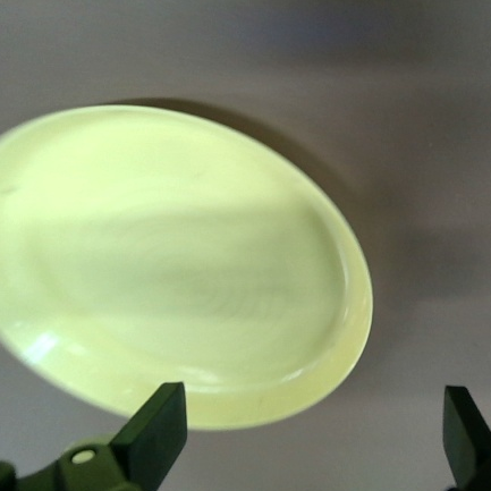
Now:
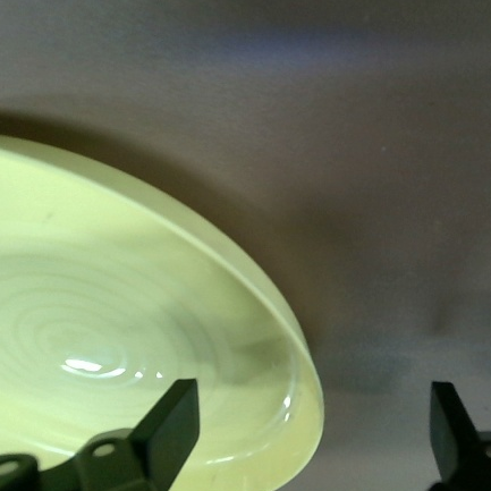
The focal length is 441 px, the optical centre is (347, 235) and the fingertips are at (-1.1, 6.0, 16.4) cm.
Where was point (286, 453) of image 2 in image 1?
[320, 381]
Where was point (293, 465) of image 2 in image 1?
[323, 390]
